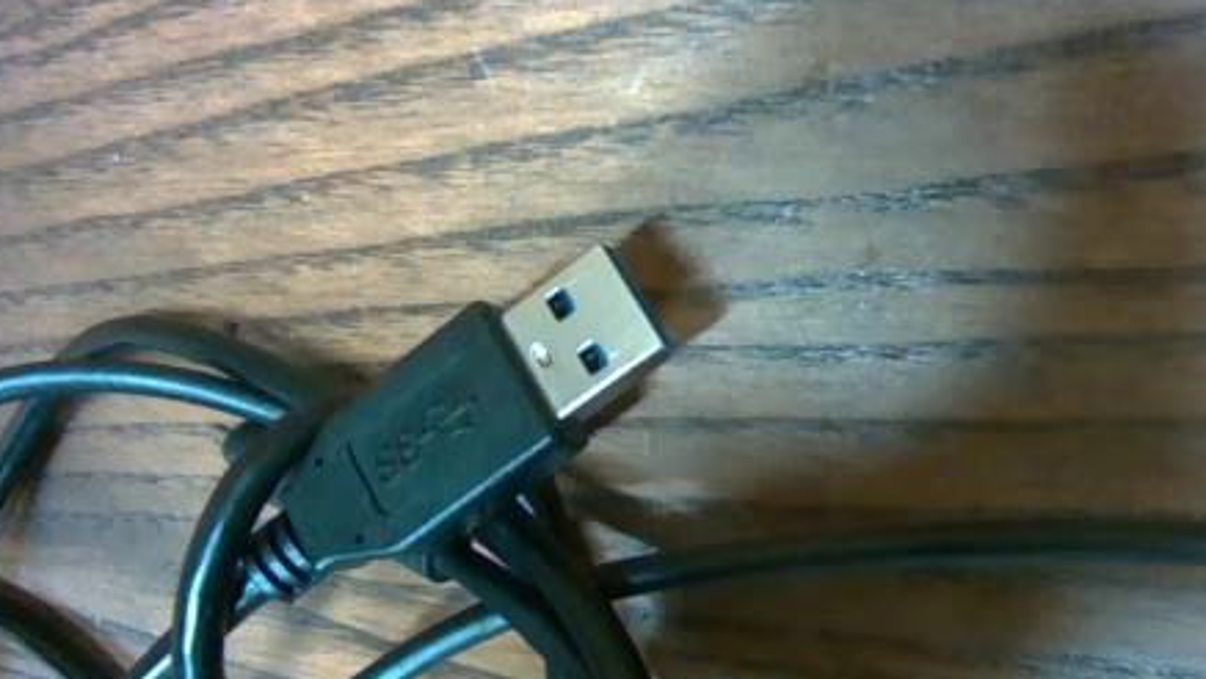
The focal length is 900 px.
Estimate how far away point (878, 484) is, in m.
0.091
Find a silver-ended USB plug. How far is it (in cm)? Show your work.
Location: (586, 332)
Endpoints: (547, 280), (624, 391)
Size in pixels = √((624 − 547)² + (391 − 280)²) = 135 px
Physical size ≈ 1.3 cm
Depth = focal length × physical size ÷ size in pixels = 900 × 1.3 ÷ 135 = 8.7 cm
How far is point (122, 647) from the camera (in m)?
0.142
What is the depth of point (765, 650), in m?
0.102
